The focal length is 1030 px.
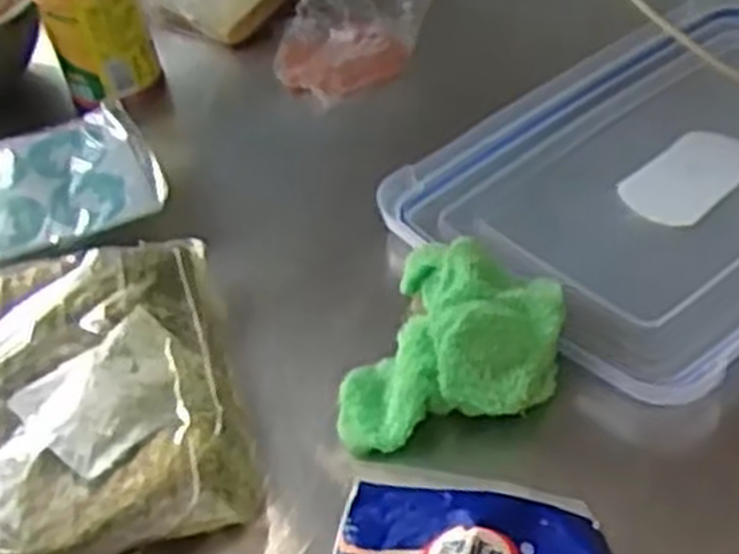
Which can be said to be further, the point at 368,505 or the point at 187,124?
the point at 187,124

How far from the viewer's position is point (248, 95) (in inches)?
38.69

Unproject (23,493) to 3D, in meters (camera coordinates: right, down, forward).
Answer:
(-0.164, 0.103, 0.506)

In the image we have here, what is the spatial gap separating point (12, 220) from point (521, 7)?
1.659 feet

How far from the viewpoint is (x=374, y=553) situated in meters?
0.468

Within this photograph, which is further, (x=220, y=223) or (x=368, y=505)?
(x=220, y=223)

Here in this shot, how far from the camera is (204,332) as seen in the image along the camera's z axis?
57.3 centimetres

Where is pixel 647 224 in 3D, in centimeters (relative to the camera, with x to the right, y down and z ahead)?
(17.0, -3.2, 61.9)

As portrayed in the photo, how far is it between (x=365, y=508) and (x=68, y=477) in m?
0.144

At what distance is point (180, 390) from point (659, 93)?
383 mm

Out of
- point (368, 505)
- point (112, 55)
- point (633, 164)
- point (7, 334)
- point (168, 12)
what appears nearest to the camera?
point (368, 505)

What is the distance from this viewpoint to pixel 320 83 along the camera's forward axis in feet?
2.594

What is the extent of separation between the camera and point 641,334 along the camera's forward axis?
553 mm

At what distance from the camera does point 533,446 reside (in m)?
0.524

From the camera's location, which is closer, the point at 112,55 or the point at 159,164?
the point at 159,164

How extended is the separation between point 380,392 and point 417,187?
0.563 feet

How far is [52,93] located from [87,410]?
48.4 cm

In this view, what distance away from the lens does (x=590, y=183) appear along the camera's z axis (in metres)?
0.649

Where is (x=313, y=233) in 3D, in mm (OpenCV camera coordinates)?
(-44, -35, 824)

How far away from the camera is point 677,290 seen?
1.888 feet

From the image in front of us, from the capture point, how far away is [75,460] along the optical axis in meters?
0.511

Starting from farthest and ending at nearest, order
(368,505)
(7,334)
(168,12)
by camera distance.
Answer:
(168,12)
(7,334)
(368,505)

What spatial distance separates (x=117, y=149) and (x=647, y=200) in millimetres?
348
